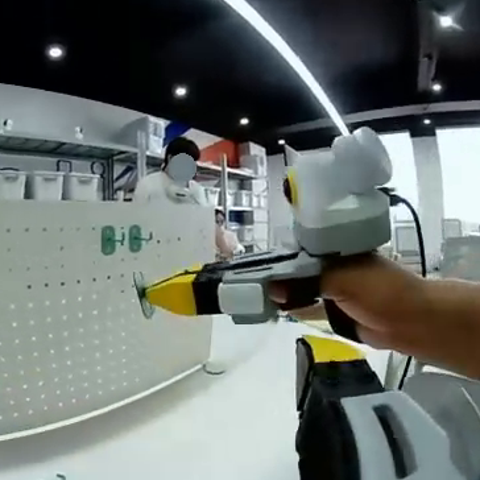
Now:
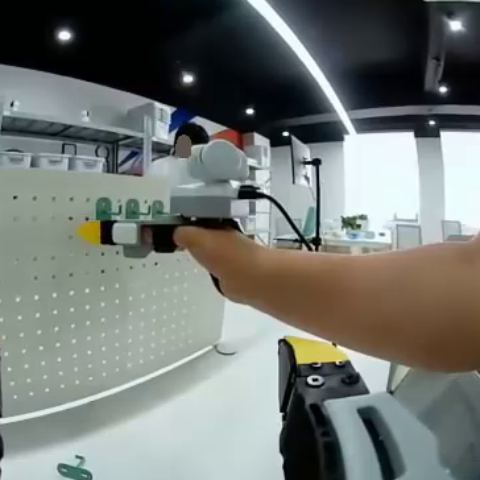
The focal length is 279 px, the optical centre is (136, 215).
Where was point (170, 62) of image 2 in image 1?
[163, 75]
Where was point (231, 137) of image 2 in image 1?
[227, 148]
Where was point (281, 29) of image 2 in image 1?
[270, 37]
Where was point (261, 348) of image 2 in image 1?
[250, 367]
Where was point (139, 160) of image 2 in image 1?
[133, 175]
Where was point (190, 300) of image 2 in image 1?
[178, 319]
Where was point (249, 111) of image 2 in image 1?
[244, 121]
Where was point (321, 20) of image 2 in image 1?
[310, 25]
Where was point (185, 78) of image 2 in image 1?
[177, 90]
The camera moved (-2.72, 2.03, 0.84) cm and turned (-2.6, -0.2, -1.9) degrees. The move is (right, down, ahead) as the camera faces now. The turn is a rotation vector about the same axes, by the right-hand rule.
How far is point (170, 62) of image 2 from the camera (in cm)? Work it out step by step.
Match in image 1: (163, 75)
Lens distortion: too large to triangulate
Depth by eye ≈ 309.8 cm
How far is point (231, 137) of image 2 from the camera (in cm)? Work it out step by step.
Match in image 1: (227, 148)
Lens distortion: too large to triangulate
Depth by eye ≈ 486.1 cm
